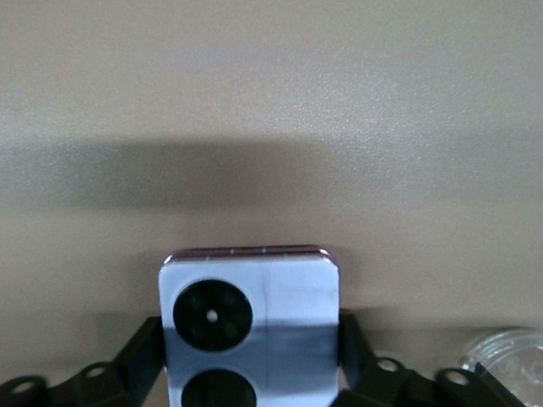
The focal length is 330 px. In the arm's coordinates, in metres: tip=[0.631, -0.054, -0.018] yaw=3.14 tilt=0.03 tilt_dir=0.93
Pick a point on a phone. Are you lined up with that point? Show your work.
Phone: at (250, 297)
Spot straight below the gripper: (252, 324)
Offset right in the image ≈ 0.002 m
Offset up in the image ≈ 0.028 m
Image right, in the arm's axes = (cos(yaw), sin(yaw)) = (cos(3.14), sin(3.14)) = (-1.000, 0.002)
Image up, in the arm's axes = (-sin(yaw), cos(yaw)) = (-0.002, -1.000)
Move = offset right × image right + offset up × image up = 0.002 × (-1.000, 0.002) + 0.028 × (-0.002, -1.000) = (-0.002, -0.028) m
Target = tip + move = (0.631, -0.054) + (-0.002, -0.028) = (0.629, -0.082) m
Distance to move = √((-0.002)² + (-0.028)²) = 0.028 m
Lined up (within 0.02 m)? 0.028 ≥ 0.02, so no
